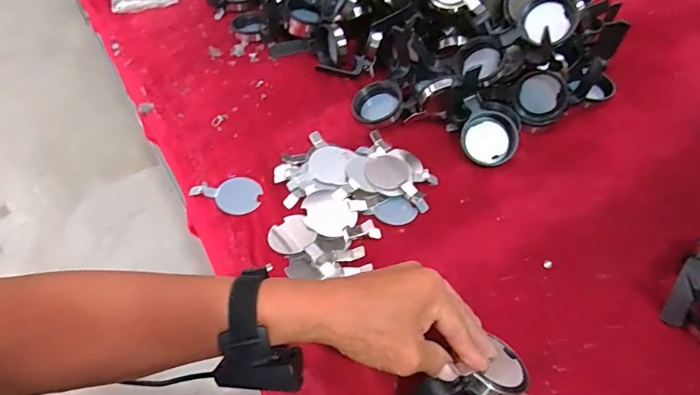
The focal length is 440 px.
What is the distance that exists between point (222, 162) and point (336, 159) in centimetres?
14.2

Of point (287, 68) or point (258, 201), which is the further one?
point (287, 68)

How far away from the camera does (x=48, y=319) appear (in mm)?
295

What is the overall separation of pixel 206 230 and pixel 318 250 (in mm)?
131

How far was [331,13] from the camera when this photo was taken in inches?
25.25

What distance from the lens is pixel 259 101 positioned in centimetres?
61.4

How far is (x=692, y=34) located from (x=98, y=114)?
5.764 feet

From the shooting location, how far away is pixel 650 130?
60.7 cm

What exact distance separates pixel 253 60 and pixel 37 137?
134.2 centimetres

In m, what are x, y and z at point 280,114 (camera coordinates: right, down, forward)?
(-0.096, -0.114, 0.601)

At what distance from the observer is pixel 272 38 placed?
0.682 meters

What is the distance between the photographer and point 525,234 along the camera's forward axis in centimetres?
49.6

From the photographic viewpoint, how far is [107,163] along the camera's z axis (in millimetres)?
1441

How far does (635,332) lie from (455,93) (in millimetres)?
344

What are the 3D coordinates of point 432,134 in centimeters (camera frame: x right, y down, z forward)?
(11.2, -8.5, 59.3)

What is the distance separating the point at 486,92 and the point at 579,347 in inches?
13.39

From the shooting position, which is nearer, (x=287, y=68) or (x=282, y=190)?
(x=282, y=190)

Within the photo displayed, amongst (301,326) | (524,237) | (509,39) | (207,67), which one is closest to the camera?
(301,326)

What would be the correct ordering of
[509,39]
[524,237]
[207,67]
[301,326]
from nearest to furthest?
[301,326] → [524,237] → [509,39] → [207,67]

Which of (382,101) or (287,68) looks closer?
(382,101)

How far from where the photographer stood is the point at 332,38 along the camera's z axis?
63.5 centimetres

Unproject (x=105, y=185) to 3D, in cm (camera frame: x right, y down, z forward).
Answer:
(-76.7, -3.9, 137.2)

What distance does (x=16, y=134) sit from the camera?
1.582 metres
